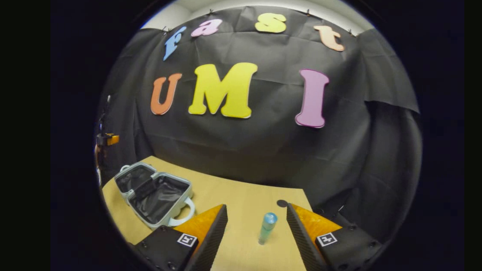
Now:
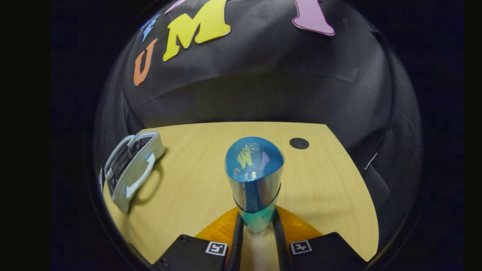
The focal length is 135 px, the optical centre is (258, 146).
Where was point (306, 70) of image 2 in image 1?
[296, 154]
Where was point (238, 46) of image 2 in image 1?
[255, 130]
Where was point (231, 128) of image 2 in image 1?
[240, 187]
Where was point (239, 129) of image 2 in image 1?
[246, 189]
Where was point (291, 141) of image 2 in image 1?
[277, 201]
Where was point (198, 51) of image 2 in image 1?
[222, 122]
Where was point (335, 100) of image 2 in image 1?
[312, 173]
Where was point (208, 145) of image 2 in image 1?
[225, 198]
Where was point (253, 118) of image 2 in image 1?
[254, 180]
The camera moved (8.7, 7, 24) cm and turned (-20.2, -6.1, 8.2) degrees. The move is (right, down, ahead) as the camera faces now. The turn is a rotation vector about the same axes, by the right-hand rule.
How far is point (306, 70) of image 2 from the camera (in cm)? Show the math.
Match in image 1: (296, 154)
Lens distortion: too large to triangulate
Depth by eye: about 35.5 cm
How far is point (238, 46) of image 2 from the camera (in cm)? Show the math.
Match in image 1: (255, 130)
Lens distortion: too large to triangulate
Depth by eye: about 32.2 cm
